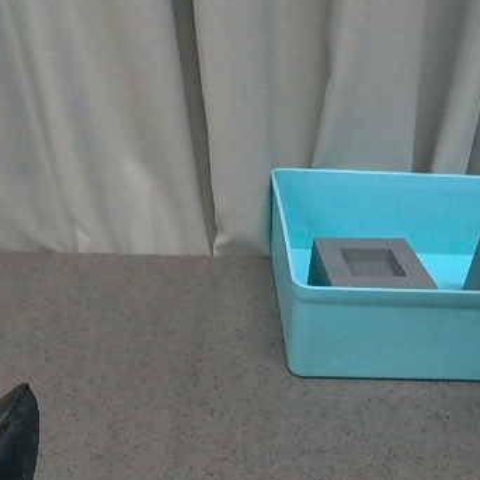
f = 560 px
how far is the blue box at 445,331 away from the gripper tips
(in inches)
=> 15.4 inches.
